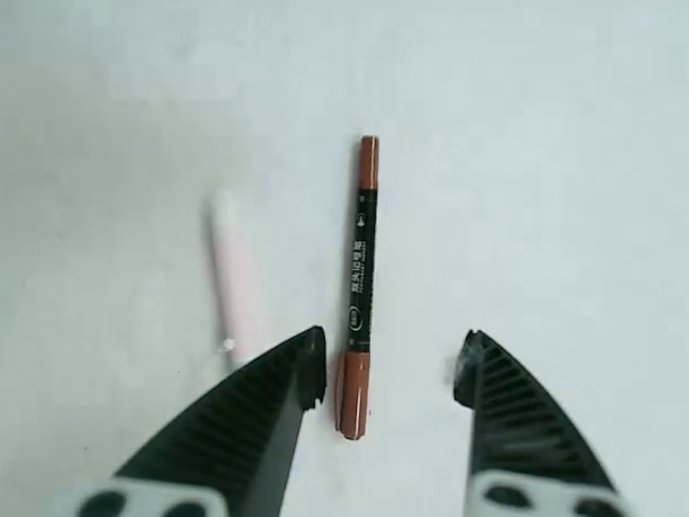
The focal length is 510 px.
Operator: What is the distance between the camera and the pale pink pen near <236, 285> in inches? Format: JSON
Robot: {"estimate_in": 9.4}
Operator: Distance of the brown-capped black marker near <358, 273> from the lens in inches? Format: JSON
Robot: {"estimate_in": 9.7}
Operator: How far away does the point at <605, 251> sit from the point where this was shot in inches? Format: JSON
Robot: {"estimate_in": 11.0}
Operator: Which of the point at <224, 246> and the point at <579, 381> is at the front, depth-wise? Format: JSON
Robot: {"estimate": "point at <224, 246>"}
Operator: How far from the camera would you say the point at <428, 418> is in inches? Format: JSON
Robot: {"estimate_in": 10.3}
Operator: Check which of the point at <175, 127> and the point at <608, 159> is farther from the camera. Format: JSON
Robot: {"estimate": "point at <608, 159>"}
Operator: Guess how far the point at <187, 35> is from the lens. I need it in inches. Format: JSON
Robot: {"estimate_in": 9.1}
